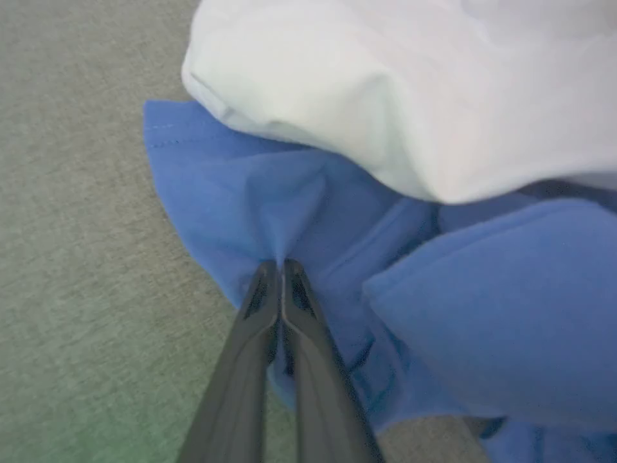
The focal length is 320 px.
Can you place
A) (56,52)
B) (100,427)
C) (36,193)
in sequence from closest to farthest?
(100,427) → (36,193) → (56,52)

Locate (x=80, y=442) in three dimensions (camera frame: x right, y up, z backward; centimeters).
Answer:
(-6.2, -5.8, -8.2)

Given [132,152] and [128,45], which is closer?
[132,152]

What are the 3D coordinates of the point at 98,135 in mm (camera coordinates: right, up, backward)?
(-82, 38, -117)

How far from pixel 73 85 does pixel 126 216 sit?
71 mm

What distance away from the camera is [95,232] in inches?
4.04

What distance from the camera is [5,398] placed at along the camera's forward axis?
8.2 centimetres

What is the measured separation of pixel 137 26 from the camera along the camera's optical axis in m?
0.144

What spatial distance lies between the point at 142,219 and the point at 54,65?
0.091 meters

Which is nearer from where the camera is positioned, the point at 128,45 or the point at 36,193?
the point at 36,193

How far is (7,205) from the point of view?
4.00 inches

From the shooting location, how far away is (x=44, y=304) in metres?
0.092

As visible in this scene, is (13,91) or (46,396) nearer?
(46,396)

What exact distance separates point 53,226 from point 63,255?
12mm

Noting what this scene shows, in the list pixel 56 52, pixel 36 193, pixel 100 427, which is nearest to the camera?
pixel 100 427

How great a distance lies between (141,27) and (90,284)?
126 millimetres

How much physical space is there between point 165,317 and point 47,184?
6.7 cm

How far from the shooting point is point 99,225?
104 mm

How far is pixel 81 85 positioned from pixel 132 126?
3.4 centimetres

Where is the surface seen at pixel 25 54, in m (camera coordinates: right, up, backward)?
(-0.128, 0.080, -0.130)

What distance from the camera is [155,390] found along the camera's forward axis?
0.292ft

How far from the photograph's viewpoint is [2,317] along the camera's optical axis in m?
0.089

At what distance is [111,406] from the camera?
3.38 inches
